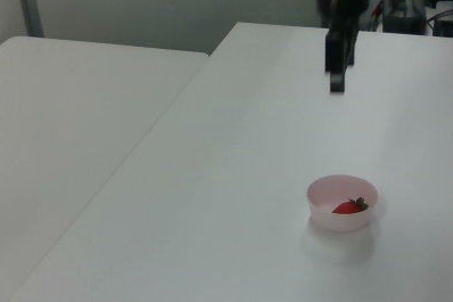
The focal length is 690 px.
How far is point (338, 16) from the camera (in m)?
0.987
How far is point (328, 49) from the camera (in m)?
0.988
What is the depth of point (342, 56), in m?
0.987
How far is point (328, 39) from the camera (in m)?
0.981
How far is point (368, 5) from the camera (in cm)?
99.5
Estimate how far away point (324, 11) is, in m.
0.996
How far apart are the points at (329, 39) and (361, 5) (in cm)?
6.6
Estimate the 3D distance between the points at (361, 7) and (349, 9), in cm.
1.8
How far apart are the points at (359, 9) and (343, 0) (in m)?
0.029
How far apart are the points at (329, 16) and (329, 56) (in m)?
0.057
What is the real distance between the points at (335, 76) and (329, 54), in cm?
4.6
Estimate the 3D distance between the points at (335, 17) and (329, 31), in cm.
3.5
